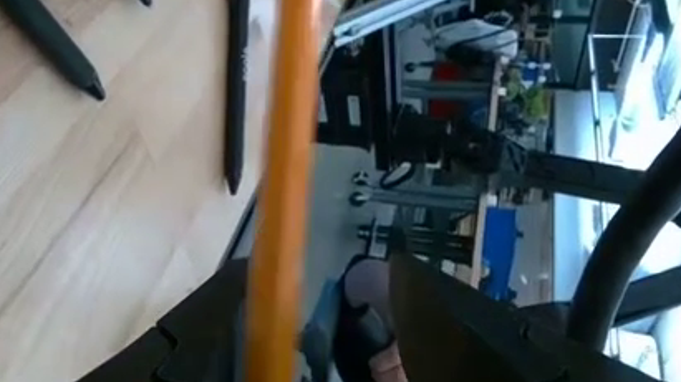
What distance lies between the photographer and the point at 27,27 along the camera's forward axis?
145 millimetres

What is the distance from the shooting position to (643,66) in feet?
14.110

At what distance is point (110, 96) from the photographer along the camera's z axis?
0.628 feet

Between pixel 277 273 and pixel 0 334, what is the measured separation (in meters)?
0.123

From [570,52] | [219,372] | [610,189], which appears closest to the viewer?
[219,372]

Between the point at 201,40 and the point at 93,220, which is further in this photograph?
the point at 201,40

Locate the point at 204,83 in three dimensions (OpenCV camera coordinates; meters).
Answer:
(-0.068, -0.054, 0.261)

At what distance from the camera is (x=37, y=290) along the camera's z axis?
0.543ft

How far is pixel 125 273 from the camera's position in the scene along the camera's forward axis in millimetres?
213

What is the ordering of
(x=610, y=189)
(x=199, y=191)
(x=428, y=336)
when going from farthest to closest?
(x=610, y=189), (x=199, y=191), (x=428, y=336)

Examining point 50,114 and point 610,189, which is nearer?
point 50,114

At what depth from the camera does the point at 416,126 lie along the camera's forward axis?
70.5 cm

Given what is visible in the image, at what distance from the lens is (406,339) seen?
97 mm

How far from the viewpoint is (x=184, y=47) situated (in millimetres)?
239

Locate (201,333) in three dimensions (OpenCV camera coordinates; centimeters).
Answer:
(-1.9, 1.9, 7.0)

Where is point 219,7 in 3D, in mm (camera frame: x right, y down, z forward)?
(-62, -95, 268)

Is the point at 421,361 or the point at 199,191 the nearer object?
the point at 421,361

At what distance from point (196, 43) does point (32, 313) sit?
14.3cm

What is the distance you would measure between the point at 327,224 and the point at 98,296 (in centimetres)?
331.2

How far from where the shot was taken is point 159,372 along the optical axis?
6.0cm

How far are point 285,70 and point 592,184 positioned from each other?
625mm

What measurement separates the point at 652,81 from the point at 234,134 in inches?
185.52

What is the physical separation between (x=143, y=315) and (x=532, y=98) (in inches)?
194.18
